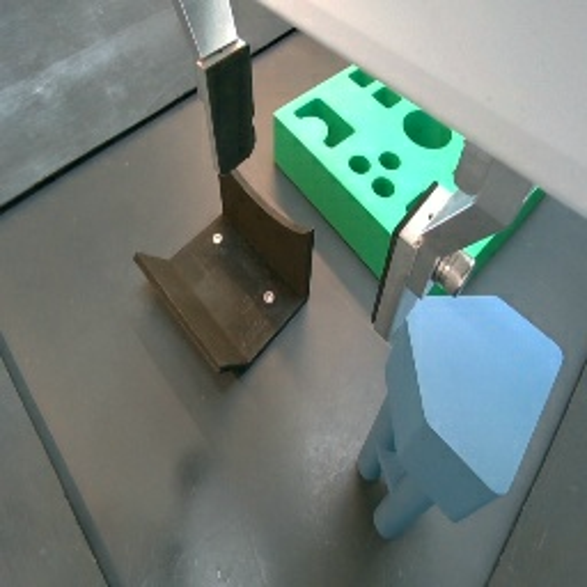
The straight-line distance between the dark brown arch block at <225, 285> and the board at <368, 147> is 7.1 inches.
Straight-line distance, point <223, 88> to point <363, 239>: 9.2 inches.
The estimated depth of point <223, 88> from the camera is 5.5 inches.
